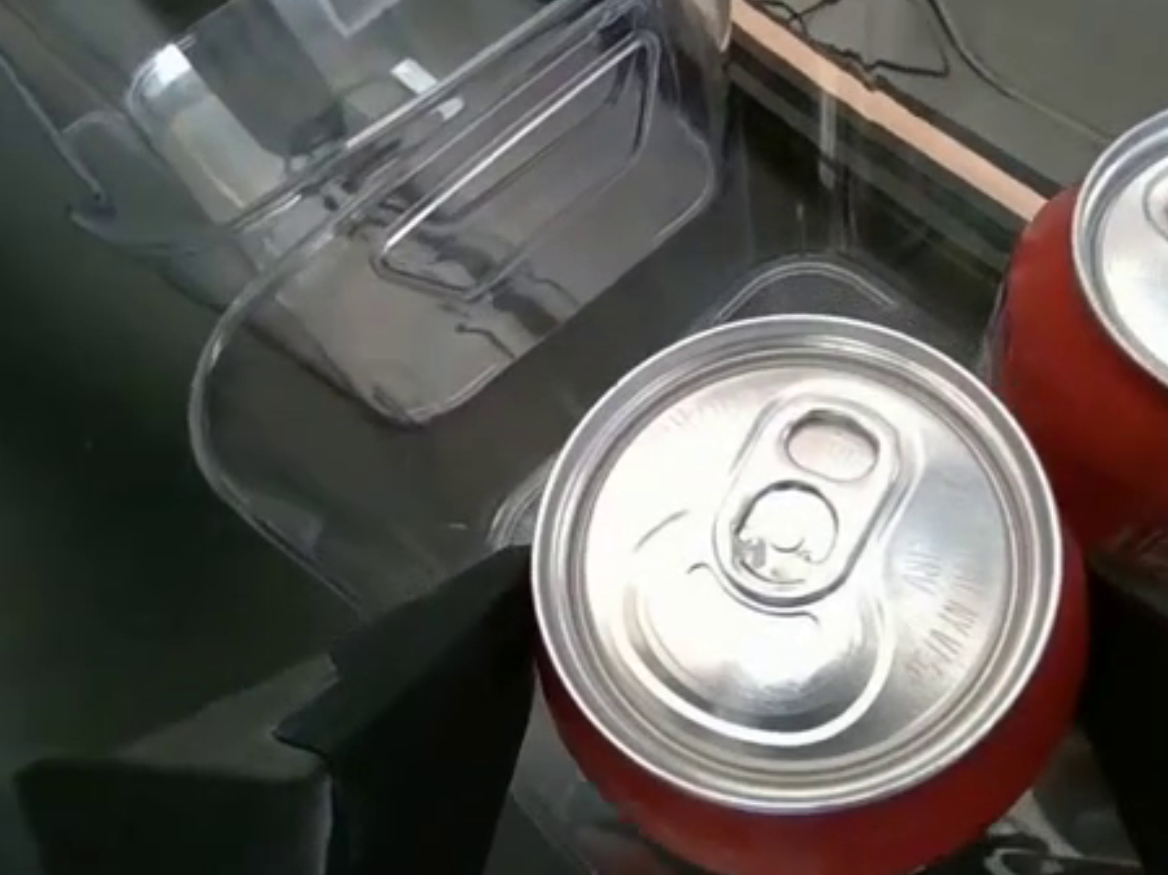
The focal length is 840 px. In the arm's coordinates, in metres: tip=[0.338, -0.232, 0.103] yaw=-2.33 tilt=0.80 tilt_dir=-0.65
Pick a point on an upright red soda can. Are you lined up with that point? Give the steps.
Upright red soda can: at (798, 556)
Going straight down, the gripper lands at: (793, 585)
Error right in the image ≈ 0.001 m
Error up in the image ≈ -0.005 m, ignoring height (the point only appears above the landing spot because of the viewpoint)
Image right, in the arm's axes = (cos(yaw), sin(yaw)) = (cos(-2.33), sin(-2.33)) = (-0.688, -0.725)
Image up, in the arm's axes = (-sin(yaw), cos(yaw)) = (0.725, -0.688)
Move = error right × image right + error up × image up = 0.001 × (-0.688, -0.725) + (-0.005) × (0.725, -0.688) = (-0.004, 0.003) m
Goal = tip + move = (0.338, -0.232) + (-0.004, 0.003) = (0.334, -0.229) m
Length of the move = √((-0.004)² + 0.003²) = 0.005 m
Lined up (within 0.02 m)? 0.005 < 0.02, so yes
